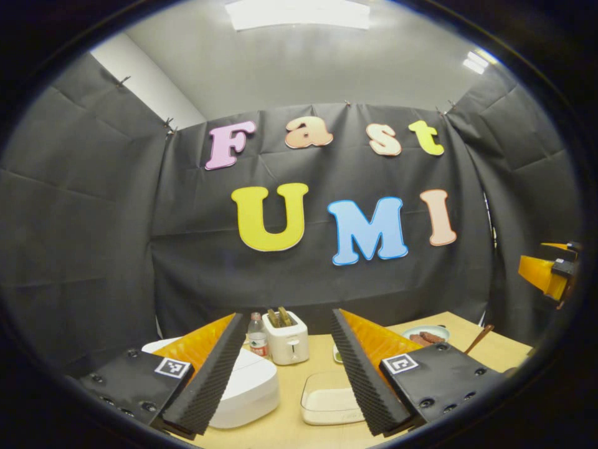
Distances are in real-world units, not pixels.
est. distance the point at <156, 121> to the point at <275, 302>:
149.4 cm
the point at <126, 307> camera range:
61.2 cm
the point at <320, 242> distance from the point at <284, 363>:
58.6 cm
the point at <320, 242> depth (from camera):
87.3 cm
